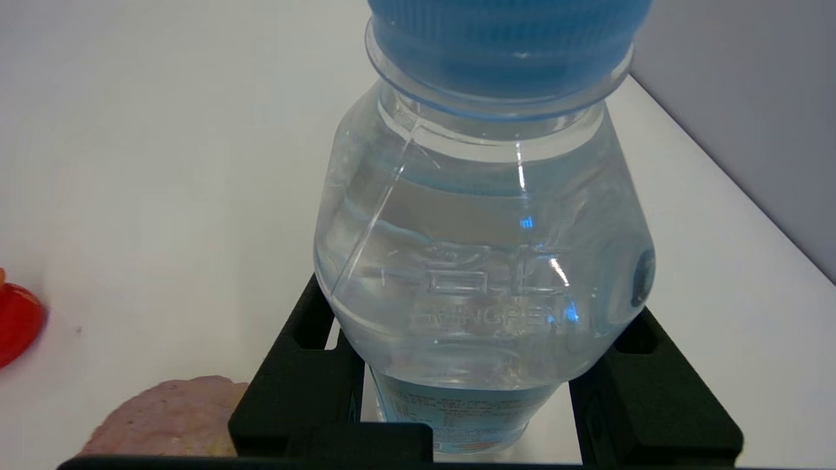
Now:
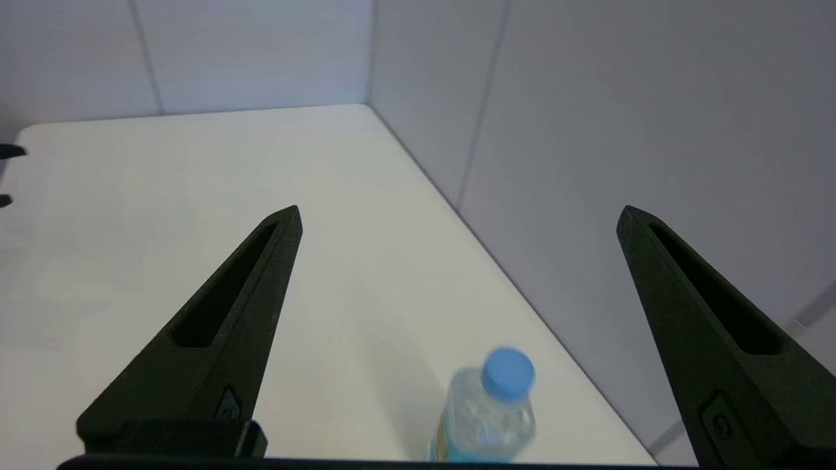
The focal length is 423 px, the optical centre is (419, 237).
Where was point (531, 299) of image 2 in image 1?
[665, 87]
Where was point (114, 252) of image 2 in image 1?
[45, 29]
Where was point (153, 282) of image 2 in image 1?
[91, 67]
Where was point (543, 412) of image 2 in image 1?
[680, 256]
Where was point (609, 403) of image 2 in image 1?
[812, 247]
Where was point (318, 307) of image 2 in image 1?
[318, 99]
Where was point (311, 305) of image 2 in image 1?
[308, 96]
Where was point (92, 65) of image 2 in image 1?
out of view
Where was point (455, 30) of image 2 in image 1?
out of view
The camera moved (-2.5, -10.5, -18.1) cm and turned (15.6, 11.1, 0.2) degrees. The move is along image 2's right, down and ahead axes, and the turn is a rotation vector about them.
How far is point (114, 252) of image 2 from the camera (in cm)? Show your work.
Match in image 1: (45, 29)
Lens distortion: small
Corrected for the turn = (45, 29) rotated by (-15.6, -11.1, -0.2) degrees = (-81, 132)
Shift in x = -81 - 114 = -195 px
Pixels from centre = -81 - 419 = -500 px
Depth = (focal length * move right - pixels from centre * move ahead) / shift = (423 * (-2.5) - (-500) * (-18.1)) / (-195) = (-1057.5 - 9050) / (-195) = -10107.5 / (-195) = 51.8 cm
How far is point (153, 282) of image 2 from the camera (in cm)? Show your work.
Match in image 1: (91, 67)
Lens distortion: small
Corrected for the turn = (91, 67) rotated by (-15.6, -11.1, -0.2) degrees = (-31, 173)
Shift in x = -31 - 153 = -184 px
Pixels from centre = -31 - 419 = -450 px
Depth = (focal length * move right - pixels from centre * move ahead) / shift = (423 * (-2.5) - (-450) * (-18.1)) / (-184) = (-1057.5 - 8145) / (-184) = -9202.5 / (-184) = 50.0 cm
